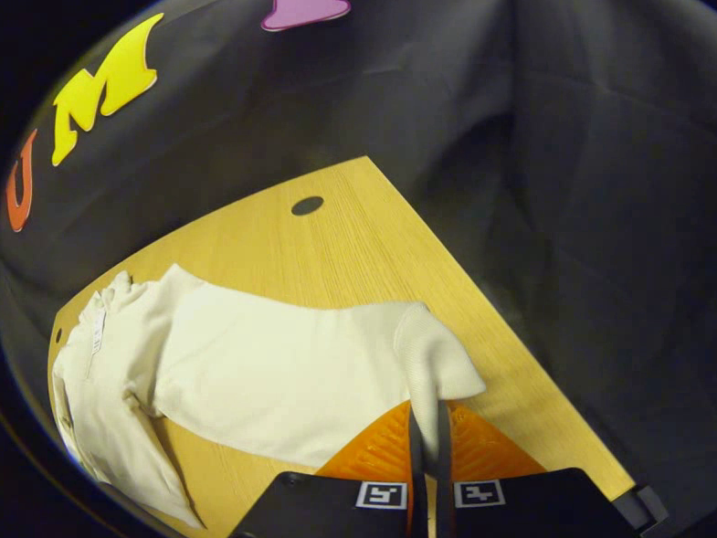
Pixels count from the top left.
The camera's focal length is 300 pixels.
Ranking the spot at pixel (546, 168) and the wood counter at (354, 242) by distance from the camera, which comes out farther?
spot at pixel (546, 168)

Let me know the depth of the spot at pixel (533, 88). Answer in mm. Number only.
390

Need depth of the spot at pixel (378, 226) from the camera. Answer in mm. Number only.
373

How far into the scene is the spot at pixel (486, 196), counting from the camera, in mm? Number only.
629

